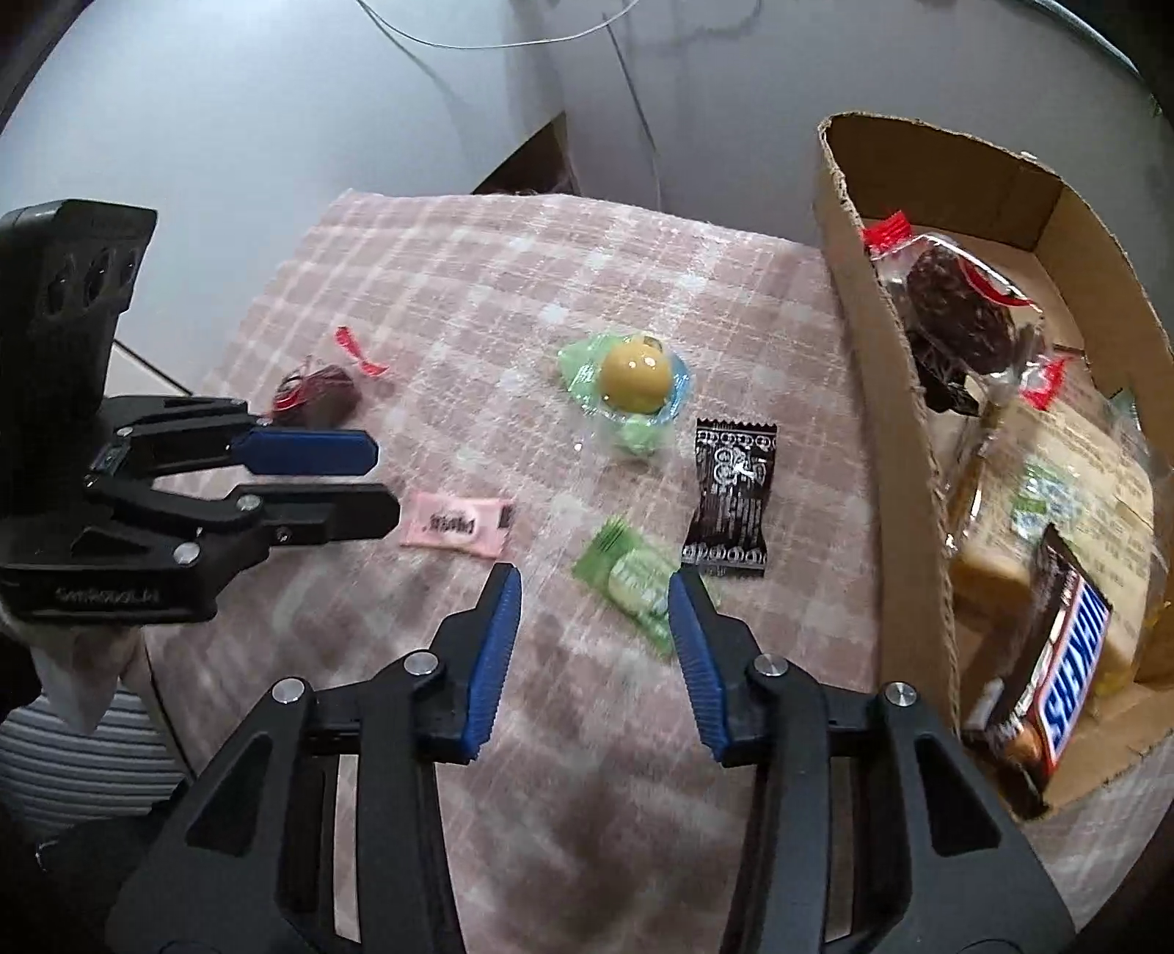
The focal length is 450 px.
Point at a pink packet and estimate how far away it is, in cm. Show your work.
Location: (456, 523)
Endpoints: (453, 550), (460, 496)
Span in the image = √((460 − 453)² + (550 − 496)²) = 54 px
Real span ≈ 2.1 cm
Distance = focal length × real span / span in the image = 450 × 2.1 / 54 = 17.5 cm
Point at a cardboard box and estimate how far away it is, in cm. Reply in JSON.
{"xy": [892, 412], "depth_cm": 10.5}
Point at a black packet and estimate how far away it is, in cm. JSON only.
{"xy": [731, 500], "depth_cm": 13.9}
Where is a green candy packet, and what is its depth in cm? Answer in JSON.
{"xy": [632, 580], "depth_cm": 14.3}
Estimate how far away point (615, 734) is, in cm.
12.8
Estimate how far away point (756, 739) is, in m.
0.062
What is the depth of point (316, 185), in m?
0.310
